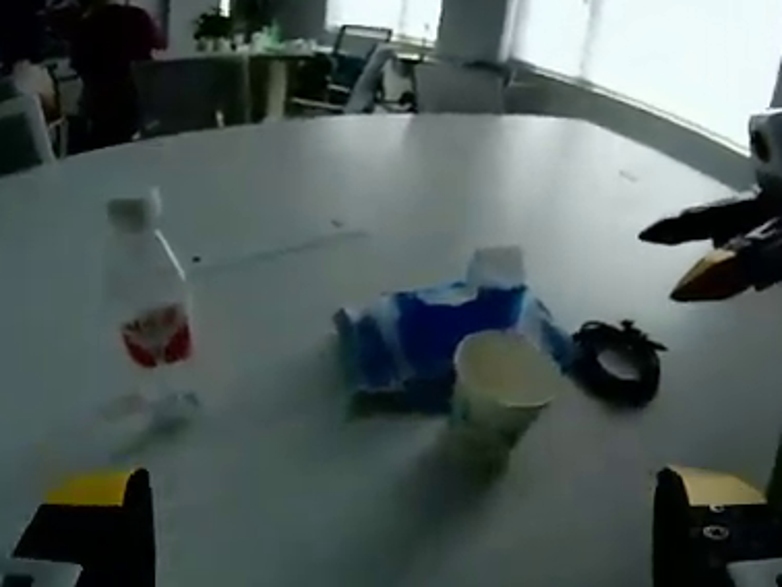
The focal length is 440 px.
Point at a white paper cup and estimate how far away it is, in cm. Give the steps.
Pixel: (507, 379)
Endpoints: (458, 427), (530, 342)
Apparent size = sqrt((530 - 458)^2 + (427 - 342)^2) = 111 px
Actual size: about 8.1 cm
Distance from the camera = focal length * actual size / apparent size = 440 * 8.1 / 111 = 32.1 cm
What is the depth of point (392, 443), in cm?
30.7
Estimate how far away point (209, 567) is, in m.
0.201
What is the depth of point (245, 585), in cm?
19.8
